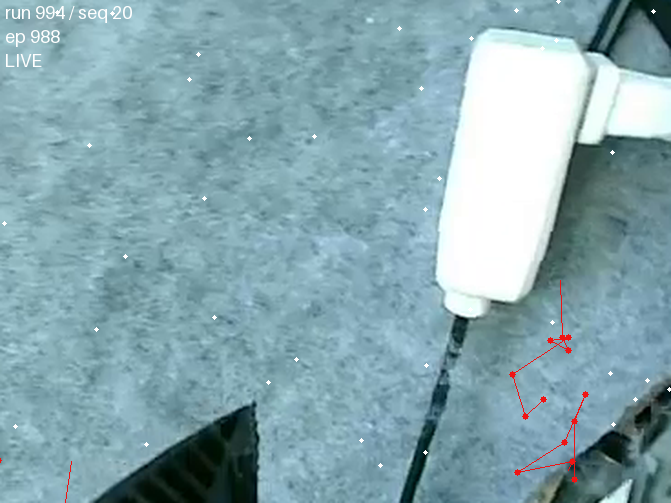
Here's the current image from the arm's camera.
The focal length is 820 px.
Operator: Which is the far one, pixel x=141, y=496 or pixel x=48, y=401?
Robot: pixel x=48, y=401
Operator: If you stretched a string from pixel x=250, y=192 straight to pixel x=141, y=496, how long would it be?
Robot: 0.093m
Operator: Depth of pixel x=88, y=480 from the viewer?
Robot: 0.212m
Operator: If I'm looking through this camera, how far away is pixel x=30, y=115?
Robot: 0.181m
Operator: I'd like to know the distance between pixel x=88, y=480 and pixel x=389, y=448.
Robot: 0.080m
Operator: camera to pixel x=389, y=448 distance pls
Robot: 0.206m
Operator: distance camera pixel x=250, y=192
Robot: 0.185m
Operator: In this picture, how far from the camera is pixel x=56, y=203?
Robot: 0.187m
